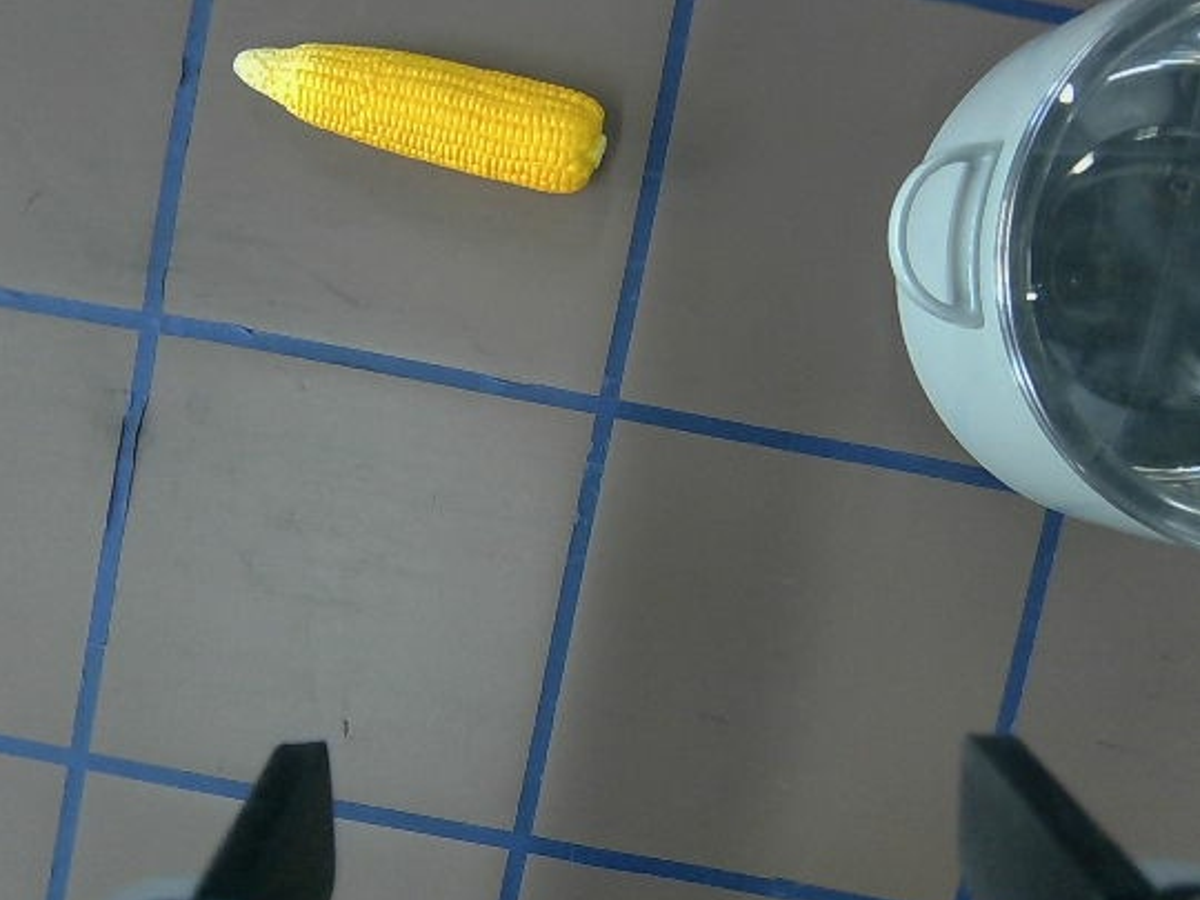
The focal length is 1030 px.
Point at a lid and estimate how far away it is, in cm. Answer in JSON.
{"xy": [1132, 227], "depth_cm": 48.8}
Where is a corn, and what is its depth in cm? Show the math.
Pixel: (490, 123)
Endpoints: (236, 60), (603, 151)
Size in the image = √((603 − 236)² + (151 − 60)²) = 378 px
Actual size ≈ 18.4 cm
Depth = focal length × actual size ÷ size in the image = 1030 × 18.4 ÷ 378 = 50.1 cm
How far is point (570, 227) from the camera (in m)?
0.53
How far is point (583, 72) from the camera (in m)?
0.52
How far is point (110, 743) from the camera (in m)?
0.55
